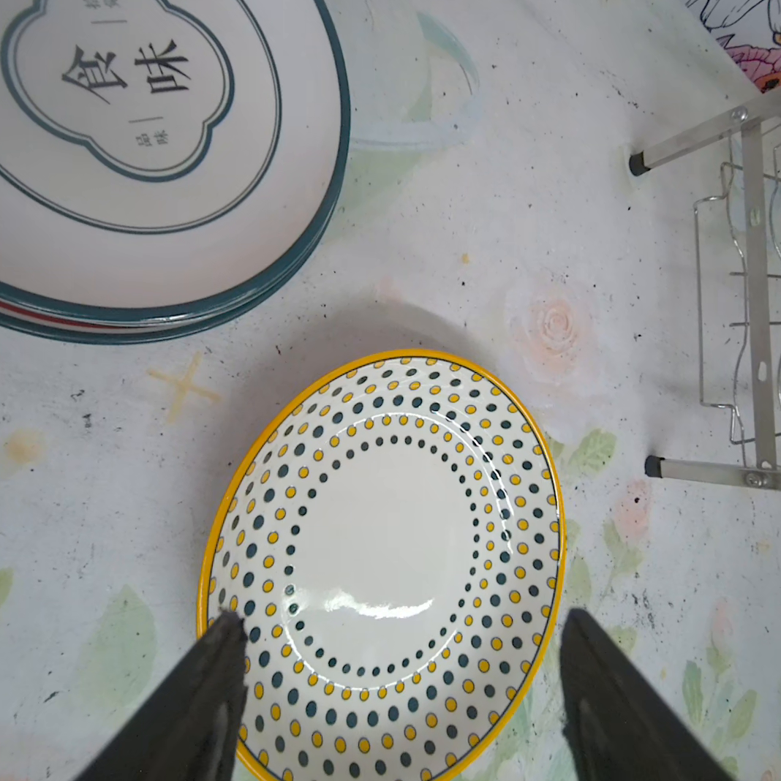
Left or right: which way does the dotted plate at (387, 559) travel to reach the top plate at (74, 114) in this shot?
left
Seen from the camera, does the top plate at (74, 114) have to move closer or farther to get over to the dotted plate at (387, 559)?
farther
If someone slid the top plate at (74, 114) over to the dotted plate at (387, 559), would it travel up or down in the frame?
down
